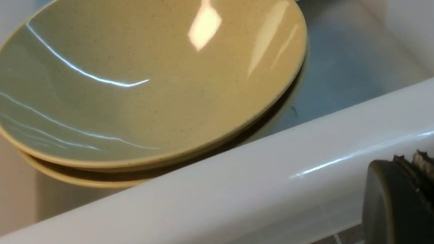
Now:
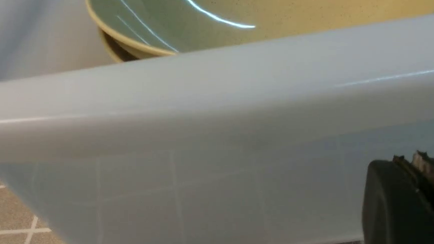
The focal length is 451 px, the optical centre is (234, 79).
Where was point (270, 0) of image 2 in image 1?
[163, 45]
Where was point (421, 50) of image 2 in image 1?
[261, 177]
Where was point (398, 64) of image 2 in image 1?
[245, 194]
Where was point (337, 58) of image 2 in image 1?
[202, 195]
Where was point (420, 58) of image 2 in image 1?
[260, 185]
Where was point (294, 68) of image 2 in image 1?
[171, 211]
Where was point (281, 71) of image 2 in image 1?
[162, 215]
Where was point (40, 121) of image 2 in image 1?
out of view
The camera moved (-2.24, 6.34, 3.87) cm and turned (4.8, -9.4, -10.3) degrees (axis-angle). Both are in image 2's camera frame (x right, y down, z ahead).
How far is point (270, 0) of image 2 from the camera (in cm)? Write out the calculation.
Same point in image 1: (163, 45)
Lens distortion: small
Without the rotation = (163, 45) rotated by (-4.8, 9.4, 10.3) degrees = (241, 78)
Disparity in y = 78 - 0 = 78 px
Pixels from centre = 78 - 79 = -1 px
Depth = (focal length · move down - pixels from centre · move ahead) / disparity = (451 · 6.34 - (-1) · 3.87) / 78 = (2859.34 - (-3.87)) / 78 = 2863.21 / 78 = 36.7 cm
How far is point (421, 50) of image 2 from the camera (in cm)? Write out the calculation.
Same point in image 1: (261, 177)
Lens distortion: small
Without the rotation = (261, 177) rotated by (-4.8, 9.4, 10.3) degrees = (315, 230)
Disparity in y = 230 - 50 = 180 px
Pixels from centre = 230 - 79 = 151 px
Depth = (focal length · move down - pixels from centre · move ahead) / disparity = (451 · 6.34 - 151 · 3.87) / 180 = (2859.34 - 584.37) / 180 = 2274.97 / 180 = 12.6 cm
